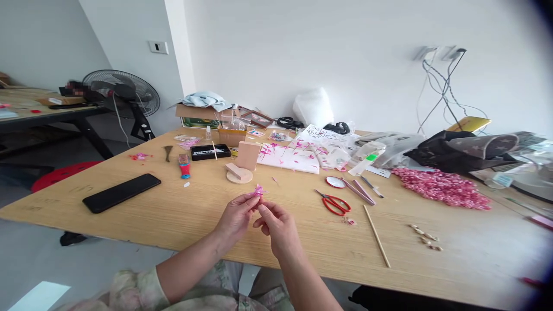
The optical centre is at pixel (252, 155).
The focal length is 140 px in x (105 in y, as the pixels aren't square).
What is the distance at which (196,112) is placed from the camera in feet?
2.527

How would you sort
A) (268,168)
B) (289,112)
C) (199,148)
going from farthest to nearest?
(289,112)
(199,148)
(268,168)

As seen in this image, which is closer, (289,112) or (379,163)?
(379,163)

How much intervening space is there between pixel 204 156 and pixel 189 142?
18.8 cm

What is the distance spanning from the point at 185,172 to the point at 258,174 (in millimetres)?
267

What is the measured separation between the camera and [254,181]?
0.491 m

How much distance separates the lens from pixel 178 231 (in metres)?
0.312

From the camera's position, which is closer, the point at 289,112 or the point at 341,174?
the point at 341,174

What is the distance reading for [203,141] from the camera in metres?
0.728

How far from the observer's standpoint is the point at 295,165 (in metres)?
0.565

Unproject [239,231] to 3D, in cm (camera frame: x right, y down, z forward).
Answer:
(-2.5, 19.2, 25.6)

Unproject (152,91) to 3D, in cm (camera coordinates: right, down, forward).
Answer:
(-76.9, -64.5, 104.2)

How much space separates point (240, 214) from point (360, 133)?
129.5 centimetres

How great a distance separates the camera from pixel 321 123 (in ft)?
3.457

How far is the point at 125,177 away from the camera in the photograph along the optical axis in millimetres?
437

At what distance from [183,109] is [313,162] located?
77.6 centimetres

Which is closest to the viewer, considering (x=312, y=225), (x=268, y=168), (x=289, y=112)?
(x=312, y=225)

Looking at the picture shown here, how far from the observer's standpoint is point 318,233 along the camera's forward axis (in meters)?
0.340

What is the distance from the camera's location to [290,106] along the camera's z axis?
1.141 meters

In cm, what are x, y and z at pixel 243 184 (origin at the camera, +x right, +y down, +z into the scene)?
(-3.1, 13.6, 46.9)

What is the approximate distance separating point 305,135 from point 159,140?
854 mm

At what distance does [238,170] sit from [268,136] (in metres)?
0.473

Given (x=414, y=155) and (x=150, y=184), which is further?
(x=414, y=155)
